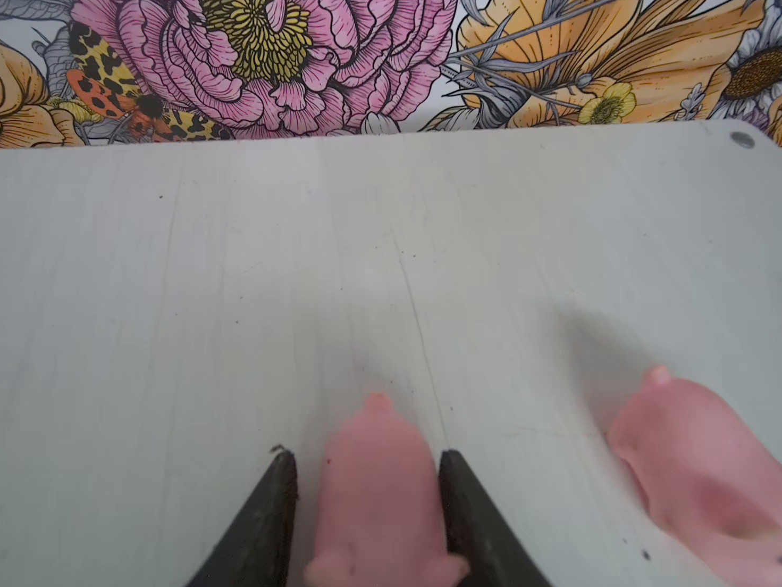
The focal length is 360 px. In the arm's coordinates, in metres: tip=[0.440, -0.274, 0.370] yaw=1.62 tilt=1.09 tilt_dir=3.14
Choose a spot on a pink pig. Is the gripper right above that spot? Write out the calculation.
Pink pig: pixel (741, 506)
Going straight down, the gripper lands at: (363, 481)
Gap right in the image ≈ 0.085 m
Gap up in the image ≈ -0.008 m
Image right, in the arm's axes = (cos(yaw), sin(yaw)) = (cos(1.62), sin(1.62)) = (-0.049, 0.999)
Image up, in the arm's axes = (-sin(yaw), cos(yaw)) = (-0.999, -0.049)
Move = gap right × image right + gap up × image up = 0.085 × (-0.049, 0.999) + (-0.008) × (-0.999, -0.049) = (0.004, 0.085) m
Target = tip + move = (0.440, -0.274) + (0.004, 0.085) = (0.444, -0.189) m
Length of the move = √(0.004² + 0.085²) = 0.085 m
Lined up (within 0.02 m)? 0.085 ≥ 0.02, so no
